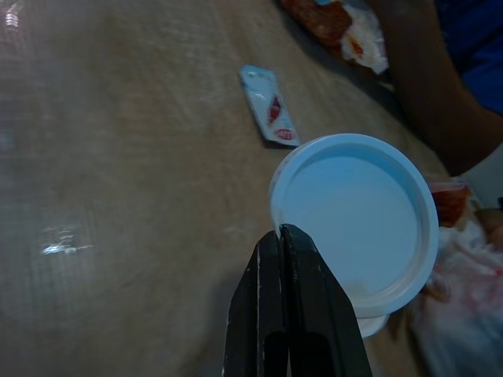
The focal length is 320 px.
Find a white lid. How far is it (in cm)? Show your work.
Position in the image: (346, 188)
Edges: (298, 148), (424, 282)
Apparent size = √((424 - 298)² + (282 - 148)²) = 184 px
Real size ≈ 7.0 cm
Distance from the camera = focal length · real size / apparent size = 320 · 7.0 / 184 = 12.2 cm
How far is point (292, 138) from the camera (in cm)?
26.3
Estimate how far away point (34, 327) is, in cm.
12.2
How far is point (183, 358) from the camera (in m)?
0.146
